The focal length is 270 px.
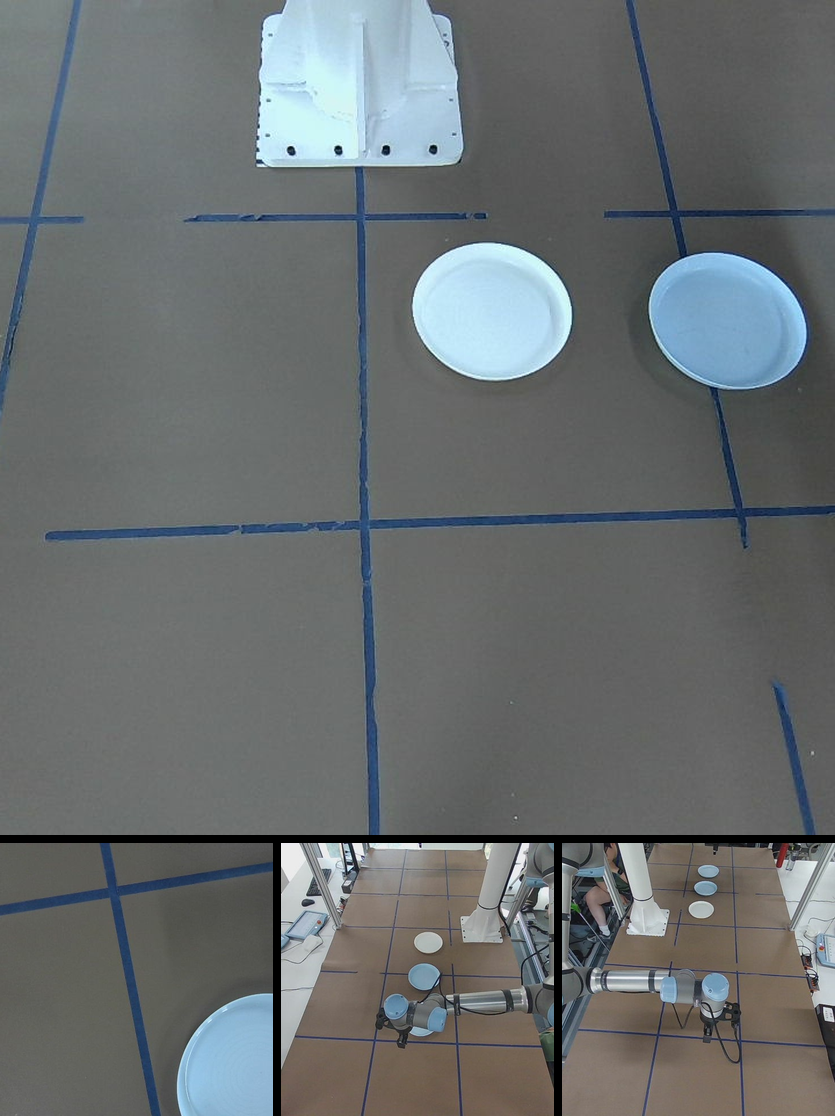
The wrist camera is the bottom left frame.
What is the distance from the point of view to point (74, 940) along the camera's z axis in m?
0.282

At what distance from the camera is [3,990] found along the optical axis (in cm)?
28.0

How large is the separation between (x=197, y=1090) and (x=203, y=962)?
140 millimetres

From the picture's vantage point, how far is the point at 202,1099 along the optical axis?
288 millimetres

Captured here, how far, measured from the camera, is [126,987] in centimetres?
28.6

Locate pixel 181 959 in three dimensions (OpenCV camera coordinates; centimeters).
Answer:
(4.8, -2.1, 28.8)

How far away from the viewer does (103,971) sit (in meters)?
0.284

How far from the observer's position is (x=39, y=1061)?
0.284 m

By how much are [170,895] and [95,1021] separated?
0.156 metres

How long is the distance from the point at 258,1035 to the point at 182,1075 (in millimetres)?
94

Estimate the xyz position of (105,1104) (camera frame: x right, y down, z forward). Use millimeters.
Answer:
(-33, 136, 288)

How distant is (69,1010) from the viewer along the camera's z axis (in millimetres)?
284

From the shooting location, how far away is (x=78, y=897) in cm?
28.1

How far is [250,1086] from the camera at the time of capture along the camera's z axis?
29.1cm

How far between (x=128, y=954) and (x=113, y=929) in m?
0.031

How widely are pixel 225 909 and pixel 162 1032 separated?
14.9cm

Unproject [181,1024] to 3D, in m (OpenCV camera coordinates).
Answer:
(0.049, 0.049, 0.290)

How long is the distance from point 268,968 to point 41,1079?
27.4cm
